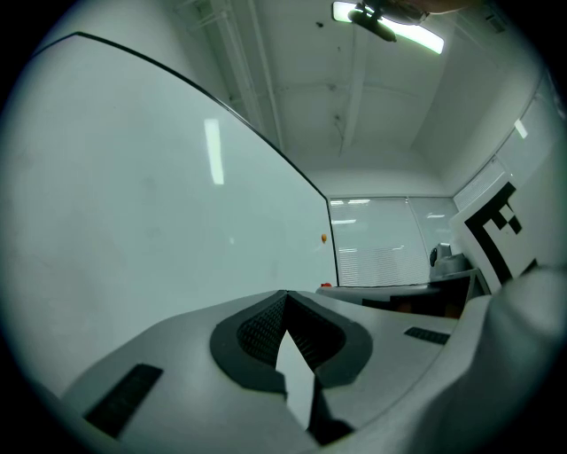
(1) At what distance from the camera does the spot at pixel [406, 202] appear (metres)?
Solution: 1.605 metres, roughly.
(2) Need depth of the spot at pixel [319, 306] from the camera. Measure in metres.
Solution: 0.077 metres, roughly.
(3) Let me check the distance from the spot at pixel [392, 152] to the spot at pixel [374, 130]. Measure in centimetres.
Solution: My estimate is 55.5 centimetres.
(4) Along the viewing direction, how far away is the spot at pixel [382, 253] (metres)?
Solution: 1.461 metres.
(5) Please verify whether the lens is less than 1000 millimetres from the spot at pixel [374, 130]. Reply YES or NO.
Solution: NO
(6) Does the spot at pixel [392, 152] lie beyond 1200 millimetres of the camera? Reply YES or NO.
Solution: YES
